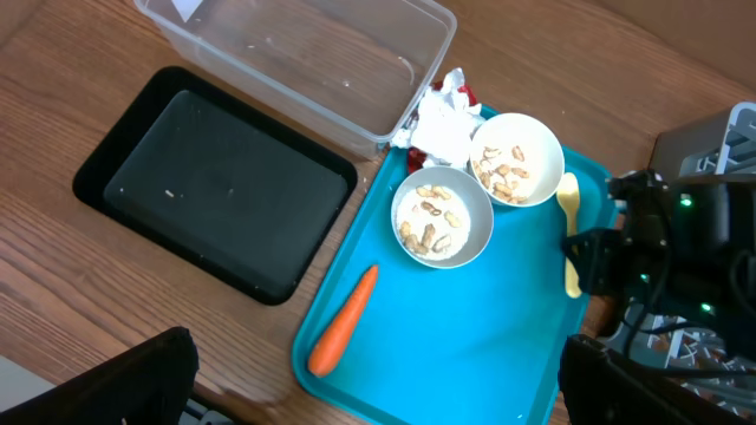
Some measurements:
Question: To separate the orange carrot from the gripper, is it good advice to move the orange carrot toward the camera image's right?
a) yes b) no
Answer: b

Question: If the black tray at x=203, y=175 were pushed a little toward the right edge of the frame, would it get farther from the centre?
a) yes b) no
Answer: b

Question: Seen from the wrist camera, if a straight sideways move brings the gripper against the orange carrot, which side of the orange carrot, right or left, gets touched?
a) left b) right
Answer: b

